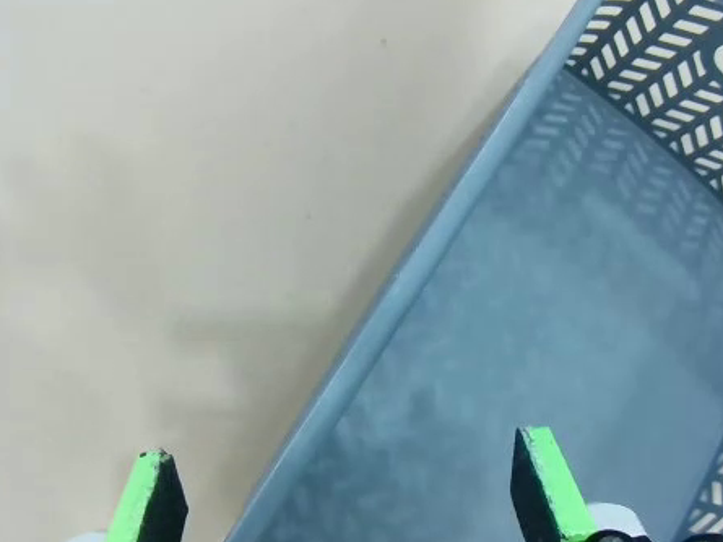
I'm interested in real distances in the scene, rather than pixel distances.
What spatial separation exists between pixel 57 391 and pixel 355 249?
145 millimetres

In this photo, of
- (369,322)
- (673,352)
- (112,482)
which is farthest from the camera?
(673,352)

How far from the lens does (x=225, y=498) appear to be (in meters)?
0.233

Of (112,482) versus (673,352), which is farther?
(673,352)

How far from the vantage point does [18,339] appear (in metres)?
0.228

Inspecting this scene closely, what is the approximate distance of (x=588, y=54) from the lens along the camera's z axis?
0.271 meters

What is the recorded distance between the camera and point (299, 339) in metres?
0.249

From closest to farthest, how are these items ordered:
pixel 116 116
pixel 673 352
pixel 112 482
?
pixel 112 482, pixel 116 116, pixel 673 352

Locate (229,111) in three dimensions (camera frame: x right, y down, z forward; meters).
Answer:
(-0.060, -0.074, 0.260)

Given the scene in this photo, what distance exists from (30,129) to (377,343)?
0.702ft

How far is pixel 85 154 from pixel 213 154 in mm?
60

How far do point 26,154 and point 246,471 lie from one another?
17.6 cm

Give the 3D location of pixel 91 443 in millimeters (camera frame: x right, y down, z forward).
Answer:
(-116, 72, 227)

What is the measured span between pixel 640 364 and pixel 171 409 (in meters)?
0.223

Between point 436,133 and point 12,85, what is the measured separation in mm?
210

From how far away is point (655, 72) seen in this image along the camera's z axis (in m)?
0.254

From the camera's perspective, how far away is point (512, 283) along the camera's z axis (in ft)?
0.869

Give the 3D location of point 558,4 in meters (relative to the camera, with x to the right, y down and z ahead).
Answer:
(0.112, -0.156, 0.304)

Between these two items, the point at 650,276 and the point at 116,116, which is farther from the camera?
the point at 650,276

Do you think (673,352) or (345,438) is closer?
(345,438)

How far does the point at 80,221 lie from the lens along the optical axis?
0.790ft

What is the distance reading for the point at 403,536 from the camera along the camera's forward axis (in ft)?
0.781

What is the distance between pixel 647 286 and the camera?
0.910 feet
